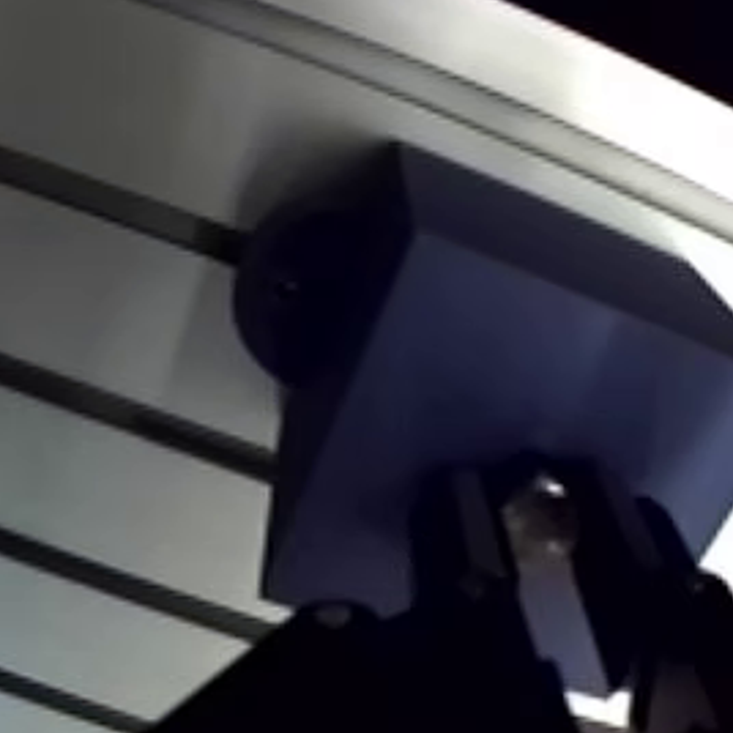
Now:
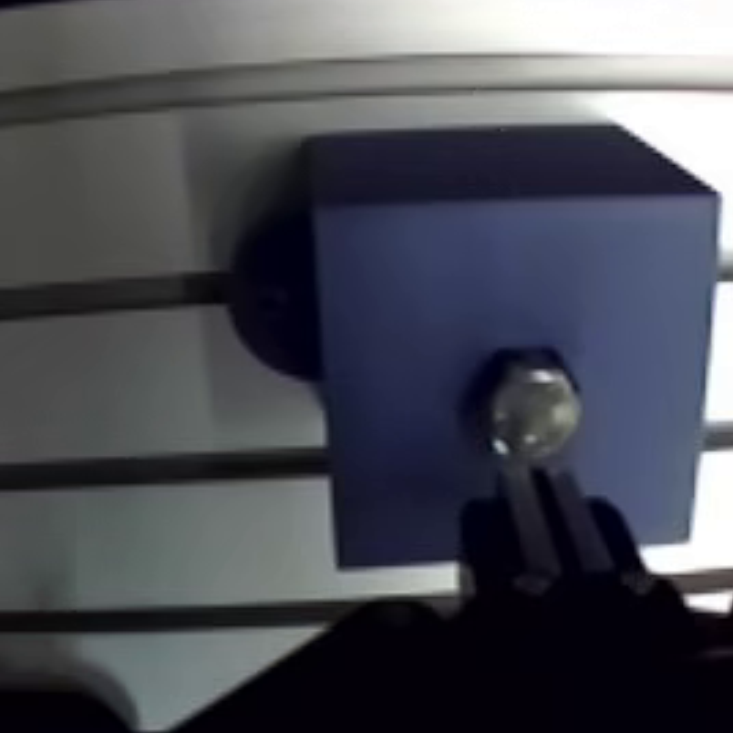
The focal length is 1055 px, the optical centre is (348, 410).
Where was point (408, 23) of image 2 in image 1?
[534, 70]
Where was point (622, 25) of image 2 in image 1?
[723, 164]
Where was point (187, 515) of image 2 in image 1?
[77, 451]
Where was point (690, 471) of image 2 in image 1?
hidden
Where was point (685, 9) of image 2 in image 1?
out of view
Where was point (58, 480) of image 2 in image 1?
out of view
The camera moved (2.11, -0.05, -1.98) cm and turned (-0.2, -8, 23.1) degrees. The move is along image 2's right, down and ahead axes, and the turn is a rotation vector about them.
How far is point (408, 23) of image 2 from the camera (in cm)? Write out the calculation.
In image 1: (534, 70)
Lens distortion: too large to triangulate
Depth by eye ≈ 23.0 cm
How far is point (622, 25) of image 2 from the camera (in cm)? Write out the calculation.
In image 1: (723, 164)
Lens distortion: too large to triangulate
Depth by eye ≈ 23.1 cm
